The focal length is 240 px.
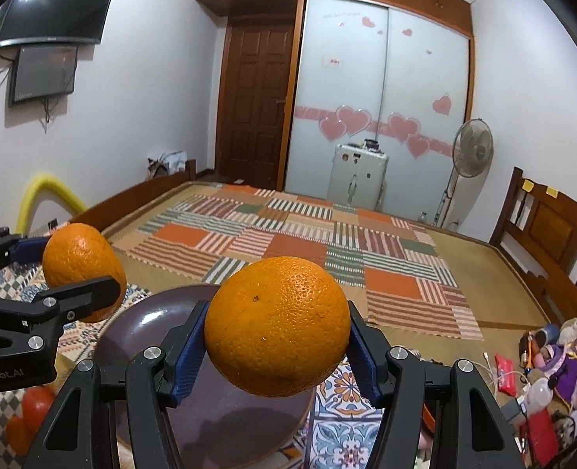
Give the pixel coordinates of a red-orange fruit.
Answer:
(35,406)

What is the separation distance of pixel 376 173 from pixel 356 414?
1562mm

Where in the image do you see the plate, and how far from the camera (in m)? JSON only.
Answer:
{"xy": [143, 331], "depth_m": 0.193}

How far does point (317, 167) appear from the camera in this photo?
77.88 inches

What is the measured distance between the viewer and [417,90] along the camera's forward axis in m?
1.516

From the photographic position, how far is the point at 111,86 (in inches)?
40.33

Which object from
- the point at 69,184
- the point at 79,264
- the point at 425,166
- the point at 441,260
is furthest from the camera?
the point at 425,166

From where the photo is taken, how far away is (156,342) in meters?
0.188

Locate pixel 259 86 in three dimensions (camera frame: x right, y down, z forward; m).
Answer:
(-0.288, -1.598, 2.260)

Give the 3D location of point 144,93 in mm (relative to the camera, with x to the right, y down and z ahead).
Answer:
(-1061, -1091, 1367)

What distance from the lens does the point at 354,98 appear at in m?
1.680

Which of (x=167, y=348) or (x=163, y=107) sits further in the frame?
(x=163, y=107)

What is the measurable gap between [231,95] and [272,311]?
2.833 m

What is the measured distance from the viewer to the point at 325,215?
106.7 centimetres

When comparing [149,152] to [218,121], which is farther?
[218,121]

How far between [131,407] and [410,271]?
83.2cm

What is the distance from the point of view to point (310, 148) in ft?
6.324

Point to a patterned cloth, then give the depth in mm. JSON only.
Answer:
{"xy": [347, 437], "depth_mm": 138}

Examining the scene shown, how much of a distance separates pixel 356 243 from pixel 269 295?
82.1 cm

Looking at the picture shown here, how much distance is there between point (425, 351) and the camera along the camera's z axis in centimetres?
44.2
